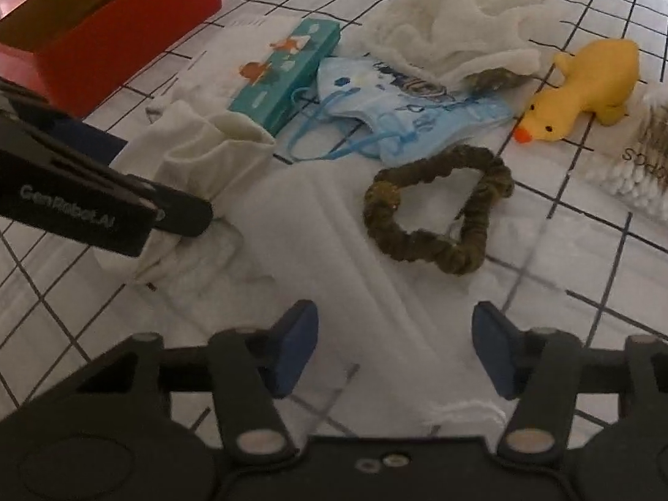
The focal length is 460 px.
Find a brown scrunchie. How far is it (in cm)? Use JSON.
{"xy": [460, 258], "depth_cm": 17.8}
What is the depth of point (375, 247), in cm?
18.2
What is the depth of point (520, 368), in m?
0.09
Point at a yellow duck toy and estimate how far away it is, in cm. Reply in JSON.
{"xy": [603, 73], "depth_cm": 24.1}
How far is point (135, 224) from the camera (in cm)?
13.0
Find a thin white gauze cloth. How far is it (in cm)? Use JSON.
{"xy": [460, 20], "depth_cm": 24.6}
